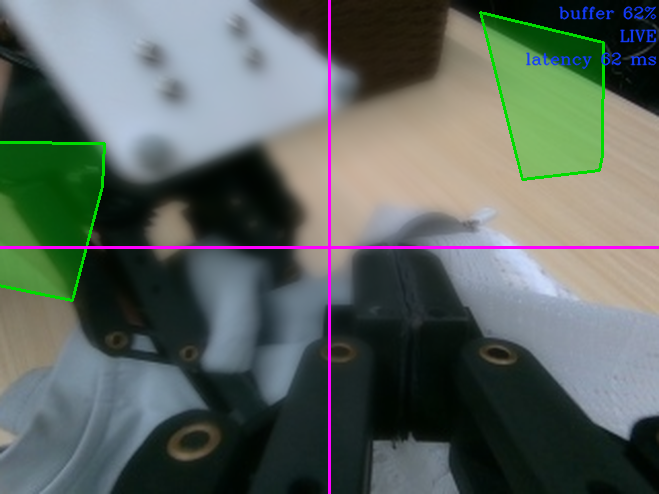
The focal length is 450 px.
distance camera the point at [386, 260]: 4.1 inches
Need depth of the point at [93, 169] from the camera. 4.8 inches
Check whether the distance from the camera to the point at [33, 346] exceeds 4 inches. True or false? true
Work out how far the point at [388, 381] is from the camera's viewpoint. 3.0 inches
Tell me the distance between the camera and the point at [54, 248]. 5.0 inches
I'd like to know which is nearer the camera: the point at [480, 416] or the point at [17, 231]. the point at [480, 416]
